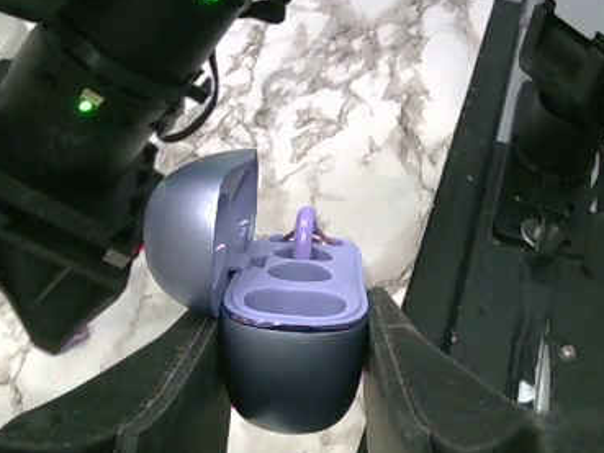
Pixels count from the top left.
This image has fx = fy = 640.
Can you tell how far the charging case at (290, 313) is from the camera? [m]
0.116
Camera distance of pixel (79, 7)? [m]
0.205
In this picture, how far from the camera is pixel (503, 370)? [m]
0.405
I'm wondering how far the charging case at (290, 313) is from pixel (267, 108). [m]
0.446
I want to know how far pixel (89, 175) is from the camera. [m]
0.245
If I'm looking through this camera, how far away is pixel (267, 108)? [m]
0.546
